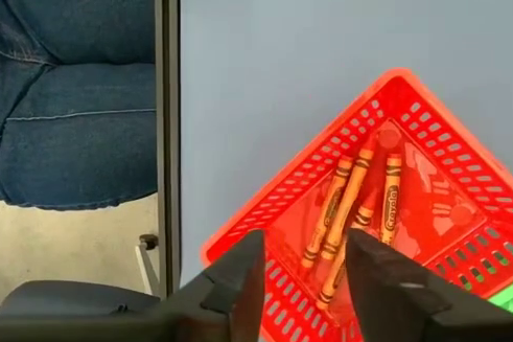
Robot, how far are your fingertips from the red tray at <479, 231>?
Answer: 146 mm
How much approach distance remains between the fingertips and the orange crayon at <365, 212>?
Answer: 105 mm
How far left/right must the TCP travel to sit in line with the orange crayon at <365, 212>?
Answer: Right 47 mm
